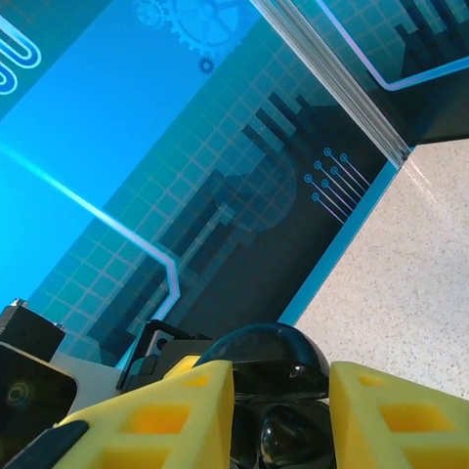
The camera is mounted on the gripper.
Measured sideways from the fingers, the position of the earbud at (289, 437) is 0.2 cm right.
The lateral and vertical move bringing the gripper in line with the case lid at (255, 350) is 0.7 cm left and 0.3 cm up.
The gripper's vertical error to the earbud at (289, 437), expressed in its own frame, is 0.9 cm down.
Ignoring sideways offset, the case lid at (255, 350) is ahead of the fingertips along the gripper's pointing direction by 0.8 cm.
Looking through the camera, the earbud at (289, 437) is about 8.9 cm away.
